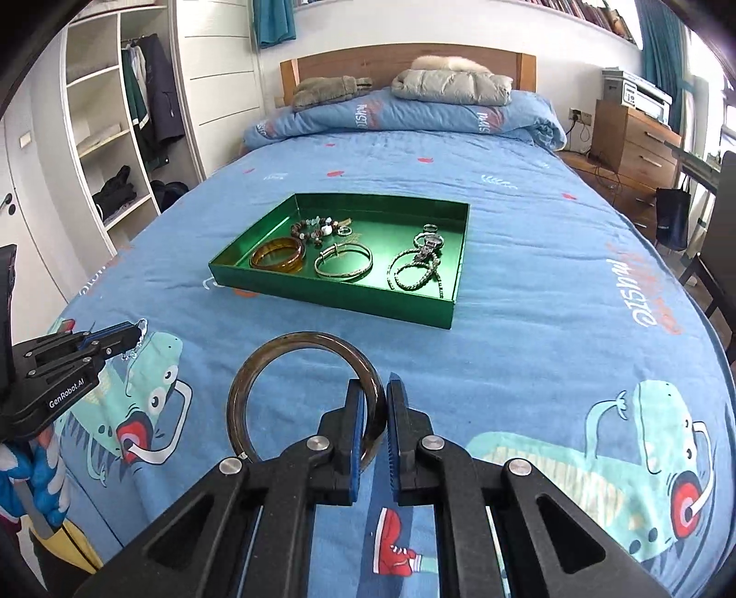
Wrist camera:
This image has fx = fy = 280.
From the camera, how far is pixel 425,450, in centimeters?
~7.2 cm
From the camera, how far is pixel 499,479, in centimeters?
~6.1 cm
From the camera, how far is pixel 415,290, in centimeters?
~29.7 cm
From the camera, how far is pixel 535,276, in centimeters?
~30.4 cm
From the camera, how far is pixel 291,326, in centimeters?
~27.5 cm
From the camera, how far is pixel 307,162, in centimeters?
~75.2 cm
